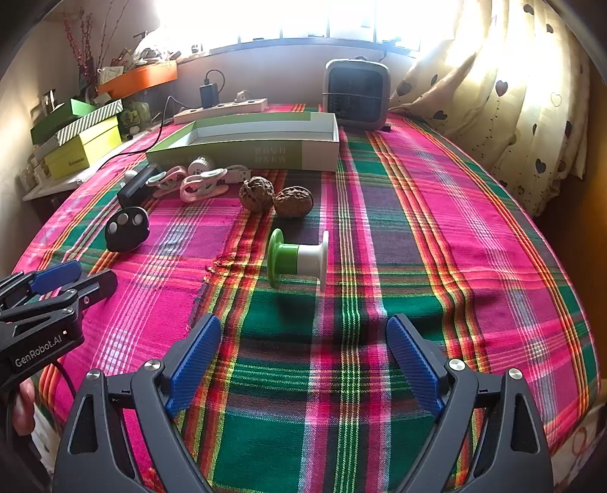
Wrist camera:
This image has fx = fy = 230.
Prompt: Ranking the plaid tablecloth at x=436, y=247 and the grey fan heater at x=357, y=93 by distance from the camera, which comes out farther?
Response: the grey fan heater

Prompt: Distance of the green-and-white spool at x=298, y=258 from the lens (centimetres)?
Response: 12.2cm

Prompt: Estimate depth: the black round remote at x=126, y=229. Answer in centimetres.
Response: 15.1cm

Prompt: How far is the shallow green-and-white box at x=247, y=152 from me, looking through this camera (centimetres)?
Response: 22.7cm

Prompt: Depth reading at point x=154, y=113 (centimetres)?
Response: 53.7cm

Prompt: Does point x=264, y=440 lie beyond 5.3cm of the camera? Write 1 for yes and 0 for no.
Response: 1

